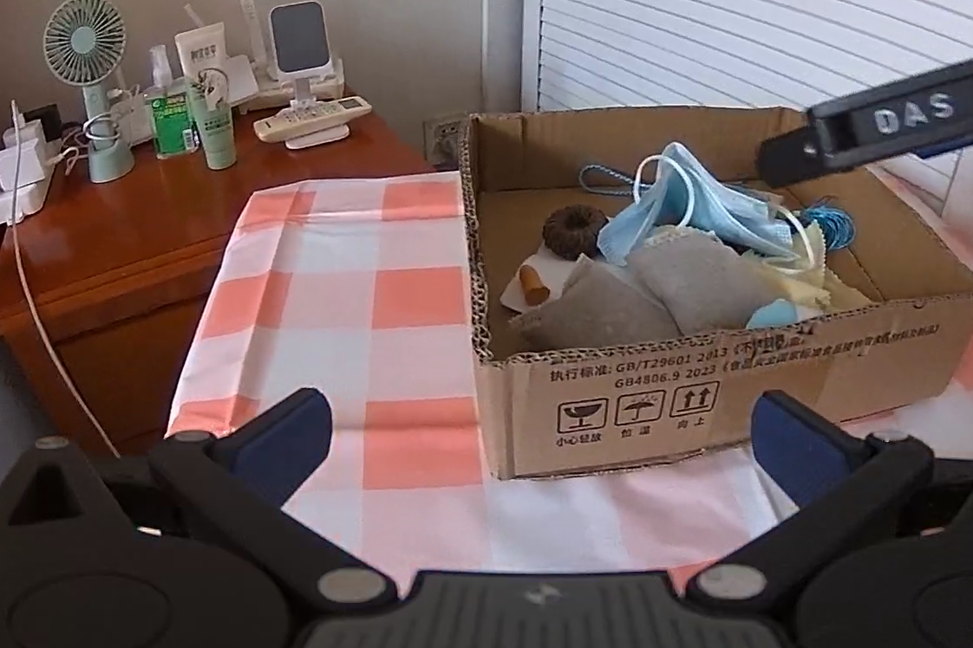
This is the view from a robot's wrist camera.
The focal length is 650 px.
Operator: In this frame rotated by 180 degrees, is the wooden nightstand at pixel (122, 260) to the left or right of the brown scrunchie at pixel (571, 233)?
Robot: Right
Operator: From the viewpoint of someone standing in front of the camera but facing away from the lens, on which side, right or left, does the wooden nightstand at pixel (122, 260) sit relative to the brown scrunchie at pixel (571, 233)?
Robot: Left
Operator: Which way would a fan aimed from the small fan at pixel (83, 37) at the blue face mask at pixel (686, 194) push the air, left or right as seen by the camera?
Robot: Right
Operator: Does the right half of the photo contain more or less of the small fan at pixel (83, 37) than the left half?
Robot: Less
